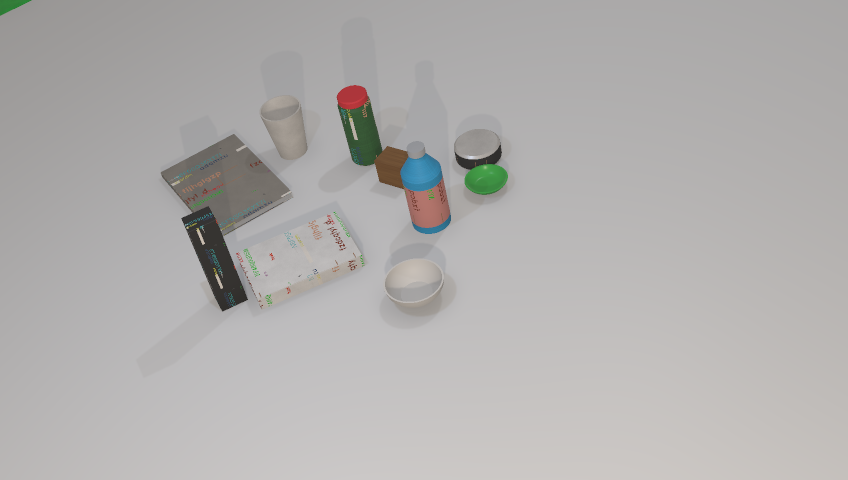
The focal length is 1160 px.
Could you tell me how far apart the block at (391, 166) and the point at (331, 77) really are (m)? Digits only.
0.40

How far is the point at (477, 150) from the cup at (285, 125) (m)? Digits only.
0.36

What is the distance between the camera and the point at (845, 145) (m)? Digits only.
2.00

between the point at (179, 168) and the bottle at (425, 190) which is further from camera
point at (179, 168)

So how far is the bottle at (425, 190) from the book at (227, 183) (m)? Digits only.
0.44

How far does the cup at (285, 125) lie from the point of view of this shot (m)? Digits only.
2.15

